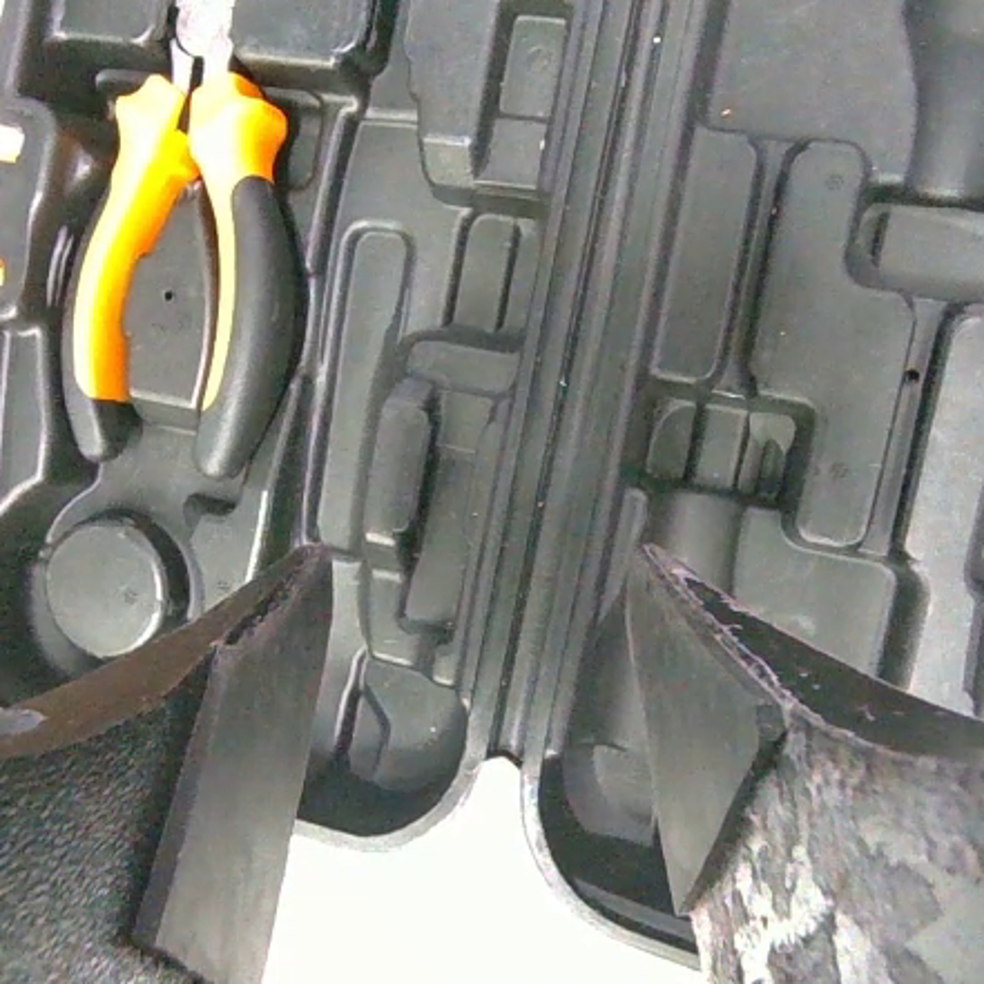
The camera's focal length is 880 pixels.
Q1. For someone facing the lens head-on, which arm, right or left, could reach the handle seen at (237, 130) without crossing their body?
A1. right

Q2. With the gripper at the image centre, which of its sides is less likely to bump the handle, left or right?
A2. right

